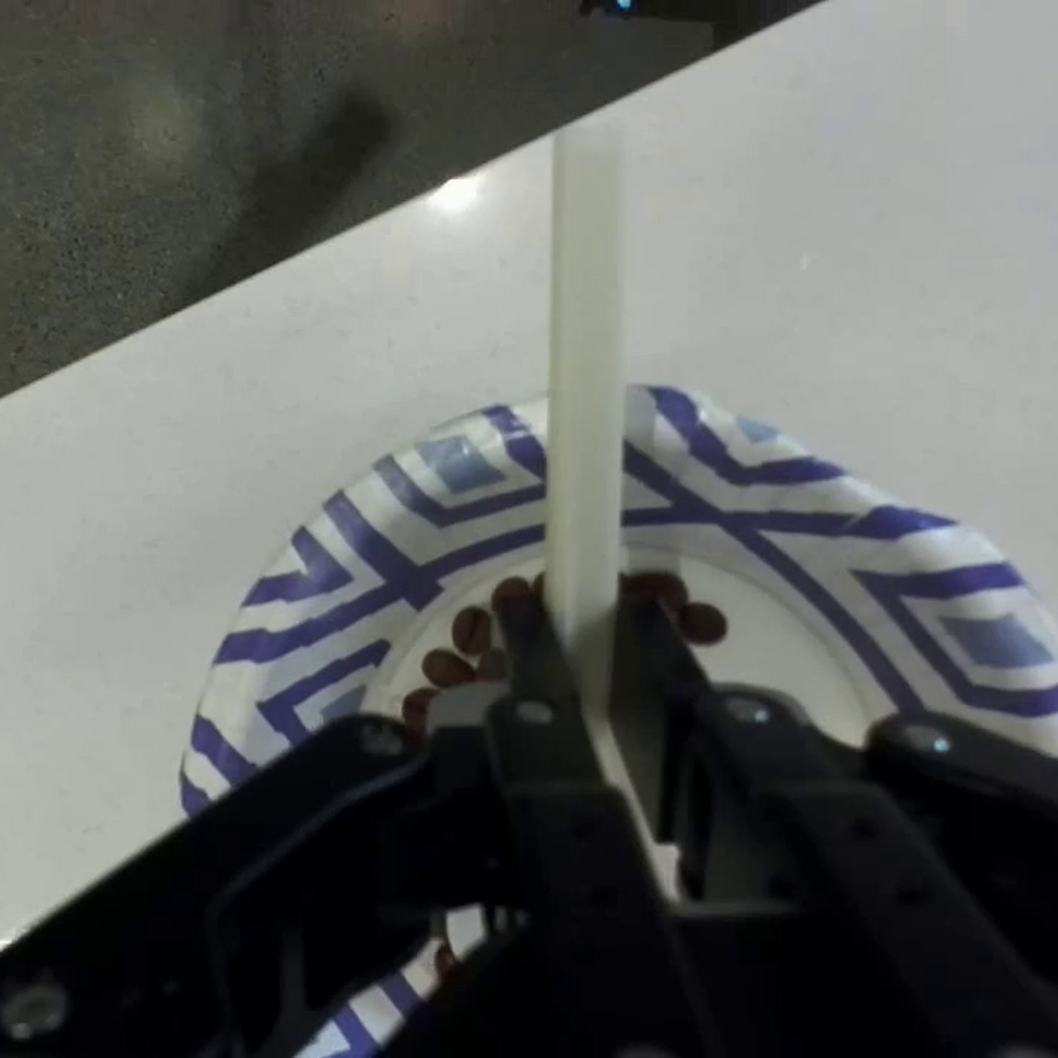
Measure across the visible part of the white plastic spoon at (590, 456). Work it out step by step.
True span ≈ 1.0 cm
Edges: (546, 457), (620, 456)
Span in the image = √((620 - 546)² + (457 - 456)²) = 74 px
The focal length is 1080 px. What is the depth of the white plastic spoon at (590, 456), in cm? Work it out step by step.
Depth = focal length × true span / span in the image = 1080 × 1.0 / 74 = 14.6 cm
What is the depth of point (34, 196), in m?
1.188
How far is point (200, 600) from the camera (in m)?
0.223
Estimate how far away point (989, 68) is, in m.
0.195
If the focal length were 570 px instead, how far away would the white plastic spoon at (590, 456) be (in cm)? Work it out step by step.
Depth = focal length × true span / span in the image = 570 × 1.0 / 74 = 7.7 cm
